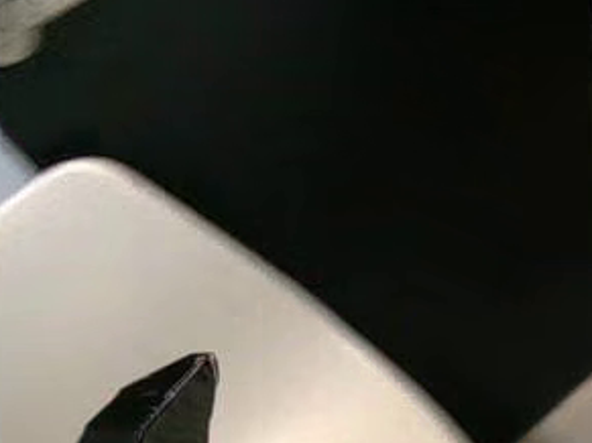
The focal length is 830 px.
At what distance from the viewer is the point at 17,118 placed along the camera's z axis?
0.874 m

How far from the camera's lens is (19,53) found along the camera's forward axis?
0.859 m

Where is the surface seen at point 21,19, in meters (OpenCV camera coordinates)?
(-0.263, -0.195, 0.850)

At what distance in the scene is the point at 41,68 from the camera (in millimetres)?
863

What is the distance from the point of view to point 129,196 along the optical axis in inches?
32.68

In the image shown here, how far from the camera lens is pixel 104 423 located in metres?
0.095

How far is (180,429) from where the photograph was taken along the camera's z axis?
0.098 meters

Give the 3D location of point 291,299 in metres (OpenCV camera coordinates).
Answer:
(-0.003, 0.080, 0.840)

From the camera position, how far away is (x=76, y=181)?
2.694 feet

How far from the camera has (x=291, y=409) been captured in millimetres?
817

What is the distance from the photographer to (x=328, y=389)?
2.657ft
